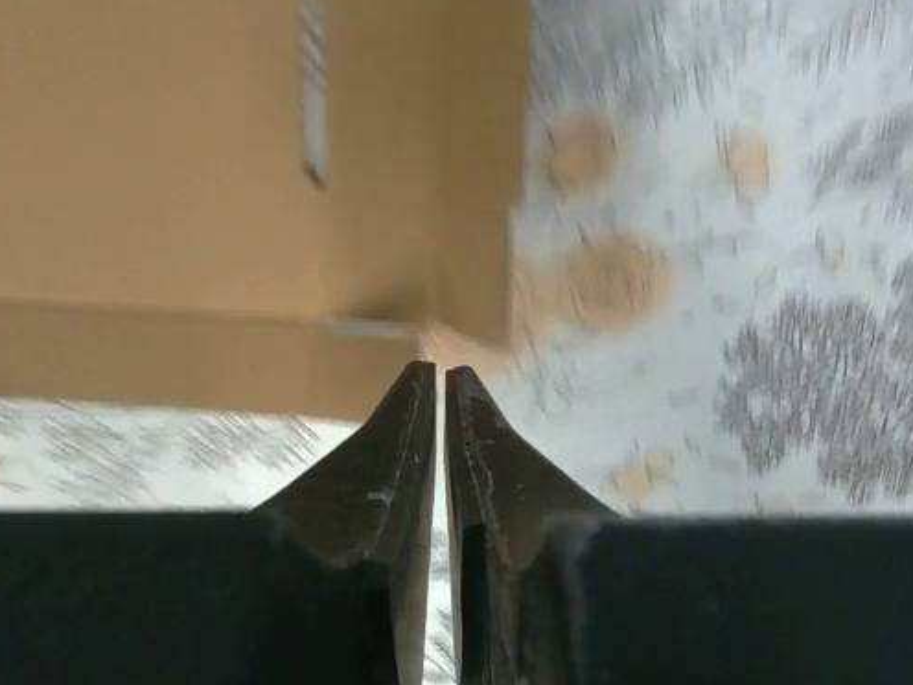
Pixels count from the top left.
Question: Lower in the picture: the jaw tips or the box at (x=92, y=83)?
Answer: the jaw tips

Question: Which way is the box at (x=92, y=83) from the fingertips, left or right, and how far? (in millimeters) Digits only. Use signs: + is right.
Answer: -98

